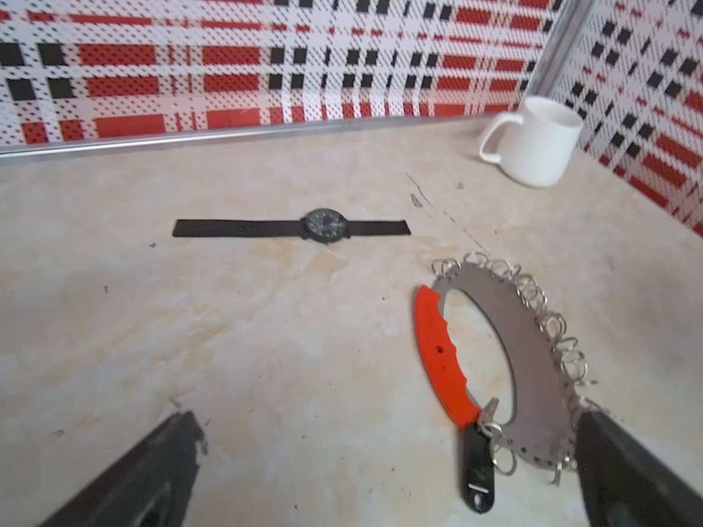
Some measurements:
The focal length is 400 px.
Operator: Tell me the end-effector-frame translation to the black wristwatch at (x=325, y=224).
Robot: left: 55 millimeters, down: 96 millimeters, forward: 276 millimeters
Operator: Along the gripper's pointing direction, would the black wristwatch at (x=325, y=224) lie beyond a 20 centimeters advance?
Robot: yep
